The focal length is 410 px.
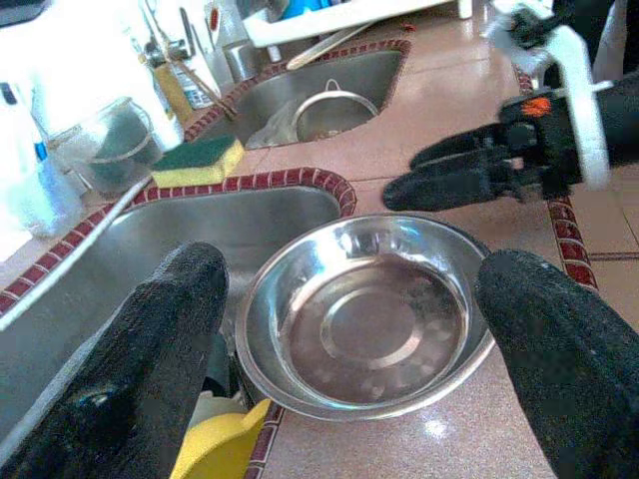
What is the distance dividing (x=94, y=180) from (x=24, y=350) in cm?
20.0

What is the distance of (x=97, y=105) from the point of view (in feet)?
1.80

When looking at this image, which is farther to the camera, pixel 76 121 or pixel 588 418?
pixel 76 121

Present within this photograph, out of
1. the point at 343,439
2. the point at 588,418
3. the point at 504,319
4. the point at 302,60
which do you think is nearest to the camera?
the point at 588,418

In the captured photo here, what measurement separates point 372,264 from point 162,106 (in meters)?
0.43

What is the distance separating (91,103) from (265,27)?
0.40 meters

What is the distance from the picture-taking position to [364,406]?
0.642 ft

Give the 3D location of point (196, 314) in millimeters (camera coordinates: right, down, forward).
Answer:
(-25, 16, 81)

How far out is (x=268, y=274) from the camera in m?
0.26

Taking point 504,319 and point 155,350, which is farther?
point 504,319

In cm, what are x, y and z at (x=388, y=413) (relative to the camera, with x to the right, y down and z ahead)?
(3.0, 7.9, 17.9)

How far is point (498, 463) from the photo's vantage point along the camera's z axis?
0.16m

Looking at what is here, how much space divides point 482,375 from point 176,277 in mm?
168

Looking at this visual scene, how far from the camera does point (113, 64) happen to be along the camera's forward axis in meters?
0.51

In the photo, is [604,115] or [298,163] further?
[298,163]

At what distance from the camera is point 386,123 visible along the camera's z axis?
0.45 meters

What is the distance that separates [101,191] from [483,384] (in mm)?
473

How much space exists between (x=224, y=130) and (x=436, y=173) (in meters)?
0.55

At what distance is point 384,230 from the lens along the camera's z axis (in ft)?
0.89

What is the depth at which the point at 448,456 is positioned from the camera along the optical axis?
171 mm

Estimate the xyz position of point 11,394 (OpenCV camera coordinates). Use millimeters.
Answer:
(-289, 149, 375)

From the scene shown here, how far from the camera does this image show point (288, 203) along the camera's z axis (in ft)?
1.43

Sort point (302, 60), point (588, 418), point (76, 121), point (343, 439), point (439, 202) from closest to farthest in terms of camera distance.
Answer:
1. point (588, 418)
2. point (343, 439)
3. point (439, 202)
4. point (76, 121)
5. point (302, 60)
